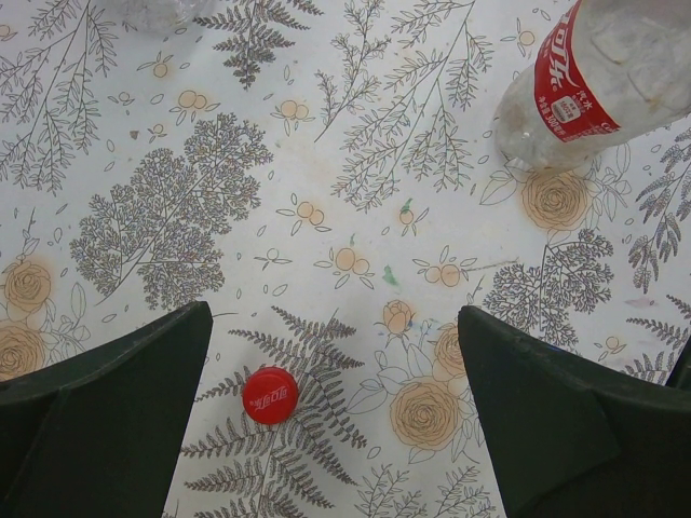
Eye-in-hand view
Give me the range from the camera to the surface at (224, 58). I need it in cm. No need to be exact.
25 centimetres
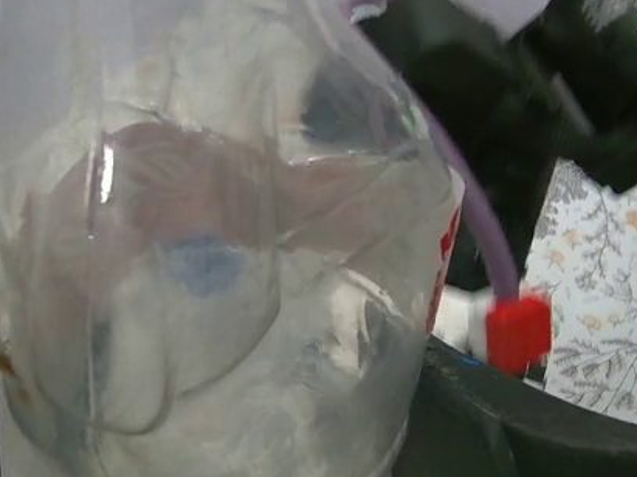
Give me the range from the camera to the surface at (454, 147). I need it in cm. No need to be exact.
24 centimetres
